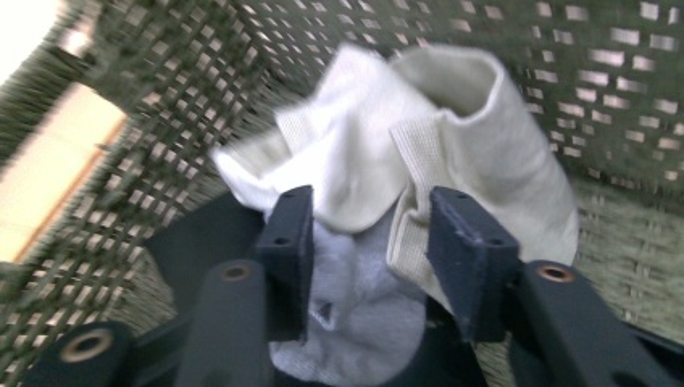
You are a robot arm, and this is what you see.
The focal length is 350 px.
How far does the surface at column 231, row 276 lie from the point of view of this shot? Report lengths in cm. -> It's 7.1 cm away.
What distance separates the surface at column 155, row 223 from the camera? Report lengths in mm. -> Estimated at 205 mm.
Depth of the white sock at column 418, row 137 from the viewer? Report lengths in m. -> About 0.128 m.
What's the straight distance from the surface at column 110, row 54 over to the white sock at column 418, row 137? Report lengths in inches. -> Close to 5.3 in.
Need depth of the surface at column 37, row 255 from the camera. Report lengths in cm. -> The surface at column 37, row 255 sits about 15.3 cm away.
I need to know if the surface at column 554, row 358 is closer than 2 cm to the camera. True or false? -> False
